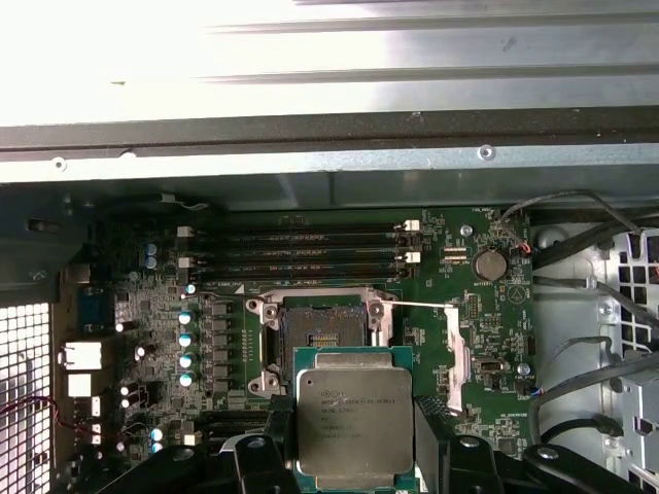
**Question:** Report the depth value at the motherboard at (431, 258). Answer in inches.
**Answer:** The camera is separated from the motherboard at (431, 258) by 10.9 inches.

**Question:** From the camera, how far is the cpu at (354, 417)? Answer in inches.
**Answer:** Measured from the camera, the cpu at (354, 417) is 5.8 inches away.

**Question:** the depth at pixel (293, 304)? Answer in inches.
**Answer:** In this image, the depth of pixel (293, 304) is roughly 10.9 inches.

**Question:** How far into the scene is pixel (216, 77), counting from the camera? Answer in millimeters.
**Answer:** Along the camera's viewing axis, pixel (216, 77) is 297 millimeters out.

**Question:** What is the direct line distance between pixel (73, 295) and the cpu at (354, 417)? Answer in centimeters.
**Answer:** The segment joining pixel (73, 295) and the cpu at (354, 417) has a length of 21.1 centimeters.

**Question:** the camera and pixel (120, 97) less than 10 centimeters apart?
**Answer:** no

